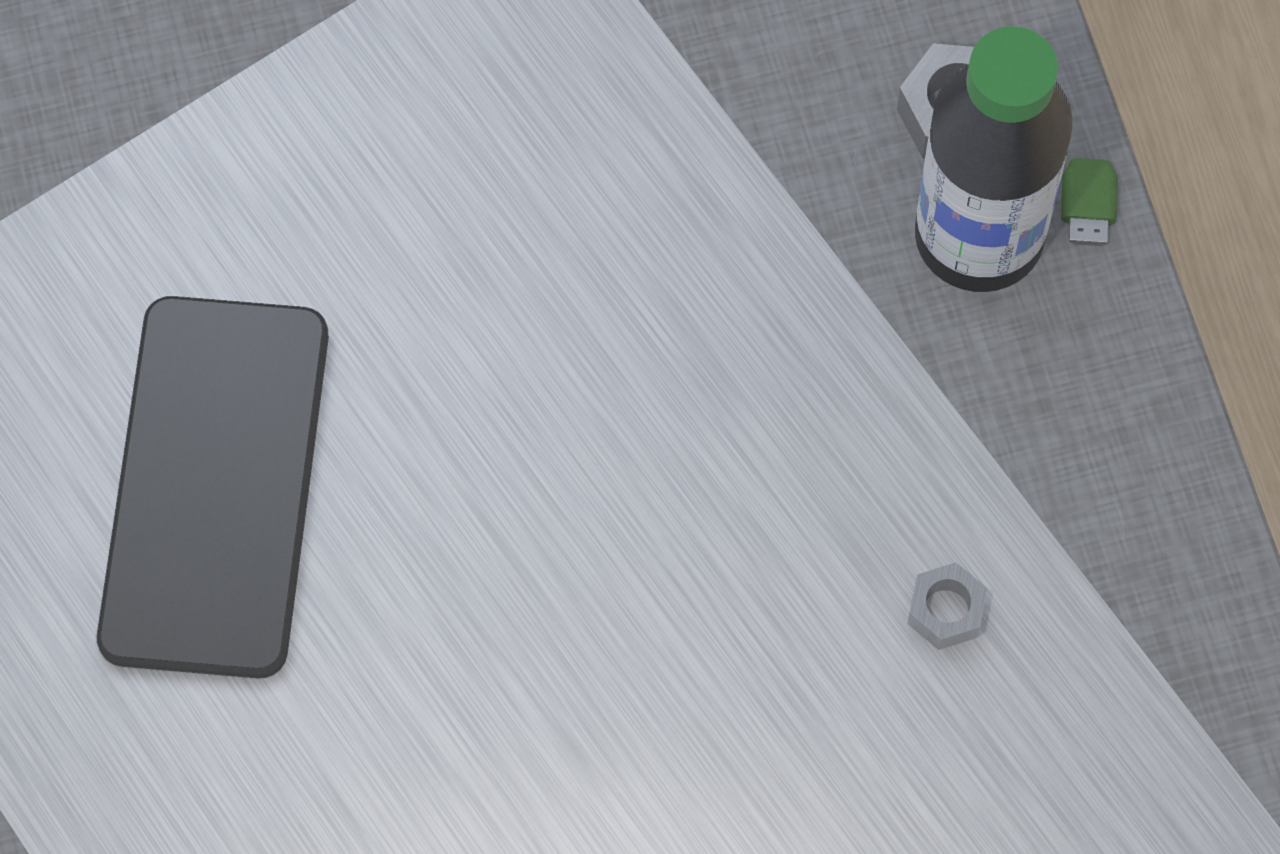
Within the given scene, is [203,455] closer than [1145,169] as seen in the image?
Yes

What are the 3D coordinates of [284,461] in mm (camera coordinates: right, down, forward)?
(-130, 13, 1329)

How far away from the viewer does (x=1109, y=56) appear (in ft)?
7.440

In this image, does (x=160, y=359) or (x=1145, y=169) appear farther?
(x=1145, y=169)

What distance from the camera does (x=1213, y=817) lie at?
1290 millimetres

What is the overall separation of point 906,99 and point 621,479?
0.180 m

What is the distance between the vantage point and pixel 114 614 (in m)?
1.310

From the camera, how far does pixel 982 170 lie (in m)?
1.262

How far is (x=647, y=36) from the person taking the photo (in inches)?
54.96

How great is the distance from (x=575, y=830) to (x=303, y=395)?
191mm

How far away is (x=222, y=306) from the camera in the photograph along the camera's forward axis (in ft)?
4.431

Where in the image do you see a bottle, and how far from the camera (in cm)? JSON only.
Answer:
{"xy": [993, 163], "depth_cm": 125.9}

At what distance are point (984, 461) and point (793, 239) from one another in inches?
4.42

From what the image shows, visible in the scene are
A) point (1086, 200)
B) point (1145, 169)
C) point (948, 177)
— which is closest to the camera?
point (948, 177)

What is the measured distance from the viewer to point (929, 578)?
1307mm

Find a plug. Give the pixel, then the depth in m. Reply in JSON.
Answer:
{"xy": [1089, 200], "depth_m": 1.362}

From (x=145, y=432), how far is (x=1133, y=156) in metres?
0.385

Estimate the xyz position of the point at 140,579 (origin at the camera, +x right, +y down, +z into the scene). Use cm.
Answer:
(-18.0, 5.5, 131.5)

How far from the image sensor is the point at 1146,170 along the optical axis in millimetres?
2241
